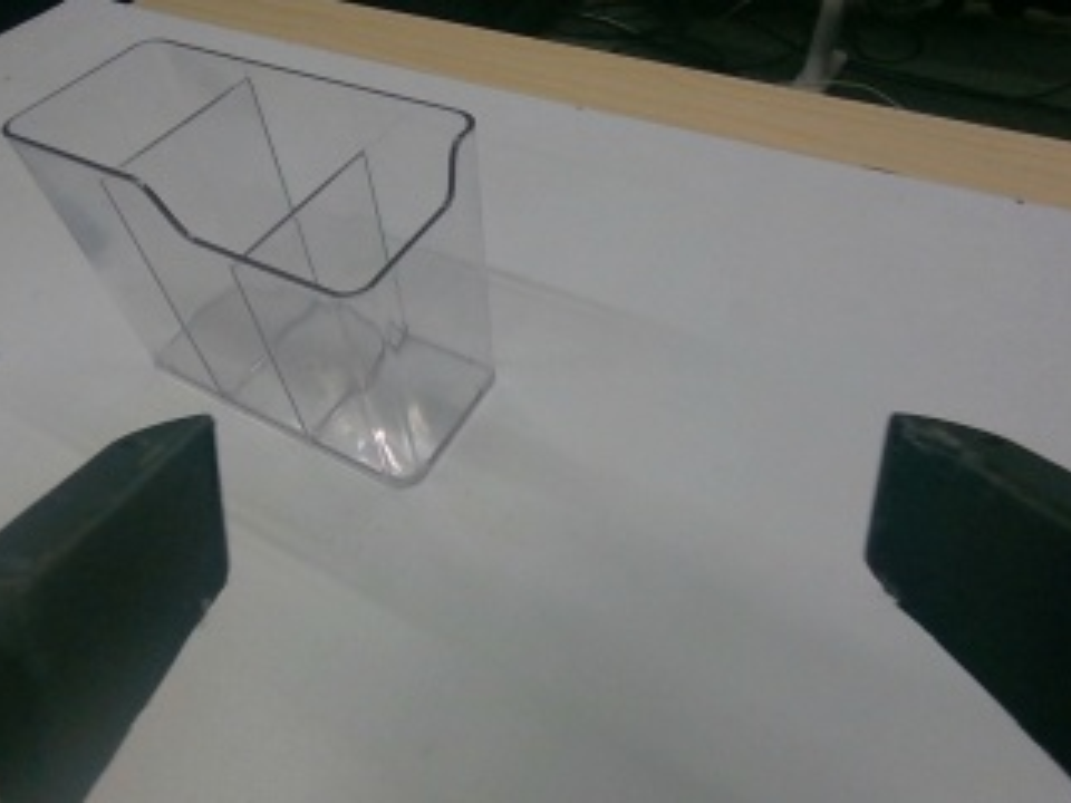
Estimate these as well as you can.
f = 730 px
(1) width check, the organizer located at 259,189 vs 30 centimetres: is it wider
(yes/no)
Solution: no
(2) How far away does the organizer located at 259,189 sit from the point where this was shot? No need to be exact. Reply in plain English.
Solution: Estimated at 24 centimetres.
